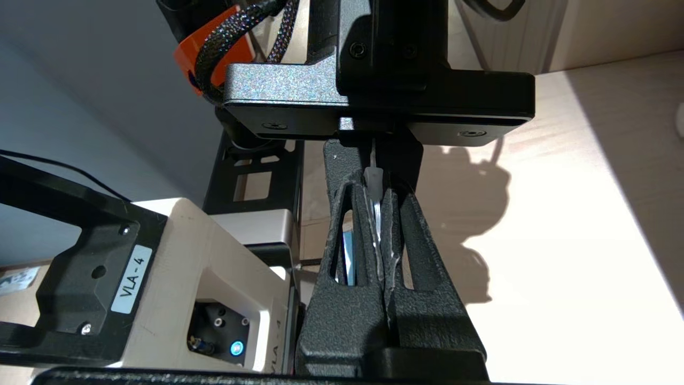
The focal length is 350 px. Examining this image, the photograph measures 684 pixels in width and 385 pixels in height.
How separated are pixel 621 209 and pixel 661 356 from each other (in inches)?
4.46

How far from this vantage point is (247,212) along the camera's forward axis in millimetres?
512

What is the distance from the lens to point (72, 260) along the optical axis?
0.205m

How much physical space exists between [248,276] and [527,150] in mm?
304

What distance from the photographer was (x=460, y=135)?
0.143 meters

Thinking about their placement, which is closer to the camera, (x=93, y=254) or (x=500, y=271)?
(x=93, y=254)

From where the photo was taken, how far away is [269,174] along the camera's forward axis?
55.3cm

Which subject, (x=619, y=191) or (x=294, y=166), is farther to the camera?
(x=294, y=166)

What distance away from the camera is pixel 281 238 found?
46.7cm

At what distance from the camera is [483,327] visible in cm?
26.6

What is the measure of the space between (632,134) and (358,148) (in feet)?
1.075

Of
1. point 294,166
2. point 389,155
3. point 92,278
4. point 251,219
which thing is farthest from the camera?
point 294,166

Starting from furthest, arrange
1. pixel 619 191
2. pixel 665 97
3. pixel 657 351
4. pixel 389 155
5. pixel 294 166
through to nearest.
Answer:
pixel 294 166
pixel 665 97
pixel 619 191
pixel 657 351
pixel 389 155

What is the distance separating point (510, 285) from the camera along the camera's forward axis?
0.277 metres

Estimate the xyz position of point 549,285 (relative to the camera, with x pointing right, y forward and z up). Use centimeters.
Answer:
(16.2, 26.9, -7.4)

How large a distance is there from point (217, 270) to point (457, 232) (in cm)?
21.3

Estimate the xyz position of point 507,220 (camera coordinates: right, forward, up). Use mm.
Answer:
(147, 307, -25)

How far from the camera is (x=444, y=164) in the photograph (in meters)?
0.356

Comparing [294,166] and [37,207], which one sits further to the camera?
[294,166]

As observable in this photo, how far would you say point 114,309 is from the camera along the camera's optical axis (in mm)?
190

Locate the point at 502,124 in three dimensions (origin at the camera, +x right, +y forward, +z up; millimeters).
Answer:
(59, 127, 25)

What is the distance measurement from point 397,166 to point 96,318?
0.183 meters

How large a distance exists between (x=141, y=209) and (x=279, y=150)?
1.173 ft
